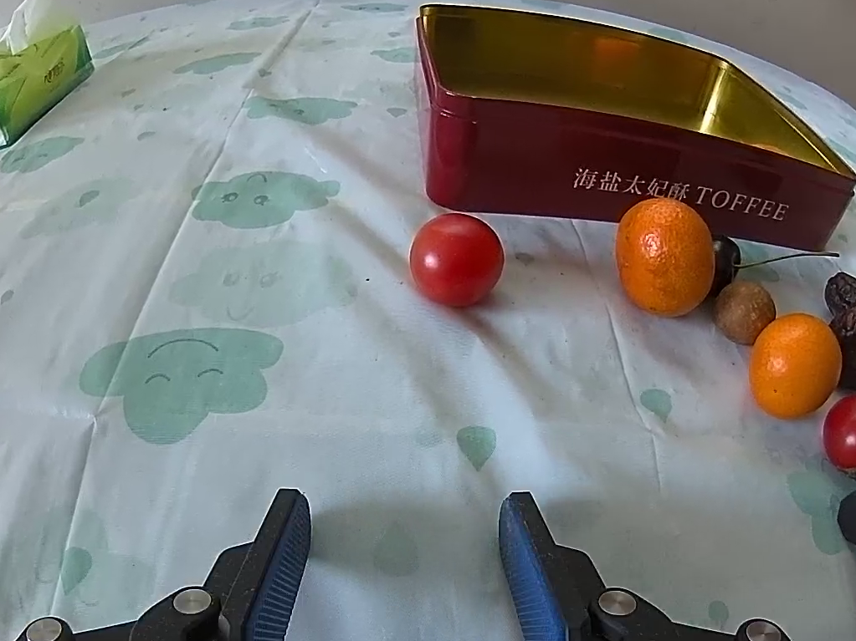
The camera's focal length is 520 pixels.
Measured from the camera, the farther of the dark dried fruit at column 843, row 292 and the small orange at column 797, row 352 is the dark dried fruit.
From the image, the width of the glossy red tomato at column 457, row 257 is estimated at three centimetres.
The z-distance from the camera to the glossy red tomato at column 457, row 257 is sixteen centimetres.
